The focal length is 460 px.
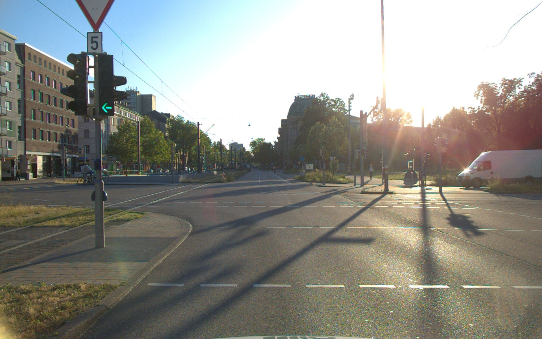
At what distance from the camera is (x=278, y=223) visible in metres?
12.5

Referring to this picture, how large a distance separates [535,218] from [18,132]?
74.9 meters

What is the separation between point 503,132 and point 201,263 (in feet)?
265

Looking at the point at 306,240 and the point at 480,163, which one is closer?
the point at 306,240

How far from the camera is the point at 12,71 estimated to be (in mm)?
69376

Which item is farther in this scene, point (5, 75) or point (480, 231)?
point (5, 75)

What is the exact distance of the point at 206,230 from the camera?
36.4 ft

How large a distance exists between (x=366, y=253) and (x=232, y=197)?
15835mm

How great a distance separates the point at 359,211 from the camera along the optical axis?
52.4ft

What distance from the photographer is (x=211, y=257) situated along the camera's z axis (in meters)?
7.77

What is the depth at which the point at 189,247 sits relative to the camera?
890 centimetres

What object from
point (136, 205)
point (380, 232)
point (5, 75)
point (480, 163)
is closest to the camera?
point (380, 232)

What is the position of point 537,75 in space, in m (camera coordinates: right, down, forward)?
(34.34, -11.44, 59.65)

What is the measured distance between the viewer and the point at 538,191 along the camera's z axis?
2627cm

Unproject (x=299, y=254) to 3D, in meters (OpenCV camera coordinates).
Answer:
(0.43, 1.48, 8.09)

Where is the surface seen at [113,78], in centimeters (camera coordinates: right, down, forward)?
(-301, -155, 845)

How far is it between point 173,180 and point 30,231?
30.6 metres

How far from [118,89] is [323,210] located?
9254 mm

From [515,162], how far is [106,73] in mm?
34100

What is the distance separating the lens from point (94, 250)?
27.7ft

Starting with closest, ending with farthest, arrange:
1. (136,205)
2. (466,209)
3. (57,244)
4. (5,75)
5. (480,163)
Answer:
(57,244) < (466,209) < (136,205) < (480,163) < (5,75)

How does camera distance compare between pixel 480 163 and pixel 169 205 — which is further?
pixel 480 163

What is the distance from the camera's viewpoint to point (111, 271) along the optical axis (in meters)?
6.68
